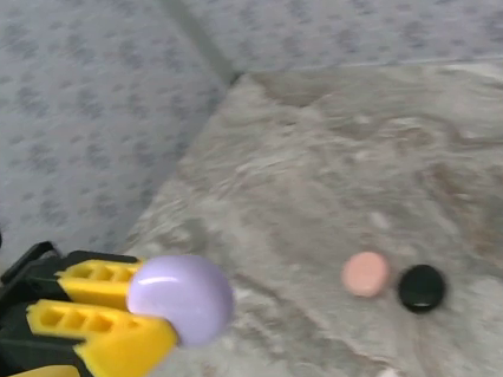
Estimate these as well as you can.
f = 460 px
Question: What's the minimum gripper opening that fits around the pink disc at [365, 272]? Reply in plain English.
Answer: The estimated width of the pink disc at [365, 272] is 50 mm.

Question: teleop here, will the black disc at [423, 287] fit between the pads at 70 mm open? Yes or no?
Answer: Yes.

Question: how far away is the black disc at [423, 287] from the camera in this shot
Reply in plain English.
Answer: The camera is separated from the black disc at [423, 287] by 433 mm.

